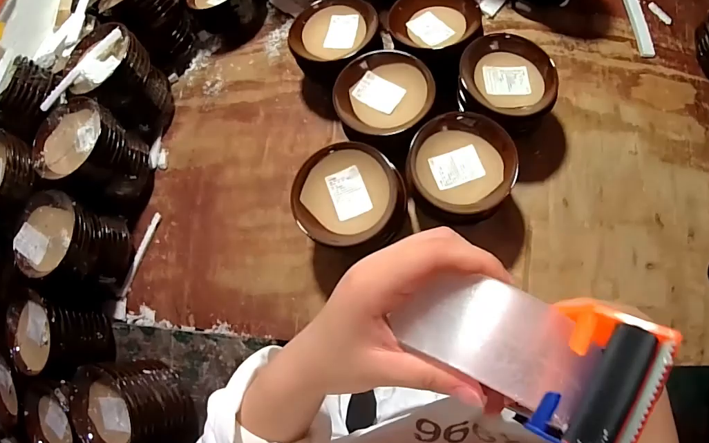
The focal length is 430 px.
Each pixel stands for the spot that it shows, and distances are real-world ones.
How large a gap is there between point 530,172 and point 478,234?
13.8cm

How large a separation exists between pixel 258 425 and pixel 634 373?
0.744 feet

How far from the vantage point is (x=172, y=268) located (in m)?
0.729

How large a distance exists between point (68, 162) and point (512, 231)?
0.713 metres

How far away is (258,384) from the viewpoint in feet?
0.823

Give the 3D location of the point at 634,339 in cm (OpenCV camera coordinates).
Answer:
(10.7, 4.2, 13.2)

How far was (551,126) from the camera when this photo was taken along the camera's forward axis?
654 millimetres

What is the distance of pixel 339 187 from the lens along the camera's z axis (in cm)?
59.9

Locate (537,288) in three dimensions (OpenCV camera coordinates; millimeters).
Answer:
(283, 100, 609)

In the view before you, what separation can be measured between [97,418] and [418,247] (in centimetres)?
59.7

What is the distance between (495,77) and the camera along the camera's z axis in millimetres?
595

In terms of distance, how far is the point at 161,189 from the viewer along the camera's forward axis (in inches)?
30.20

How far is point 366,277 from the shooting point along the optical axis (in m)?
0.195

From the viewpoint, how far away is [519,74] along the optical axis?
588mm

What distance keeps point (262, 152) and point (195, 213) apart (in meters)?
0.164

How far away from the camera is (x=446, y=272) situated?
0.615ft

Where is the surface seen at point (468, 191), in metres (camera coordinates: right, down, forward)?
(0.155, -0.043, 0.569)

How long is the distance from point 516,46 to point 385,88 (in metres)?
0.206
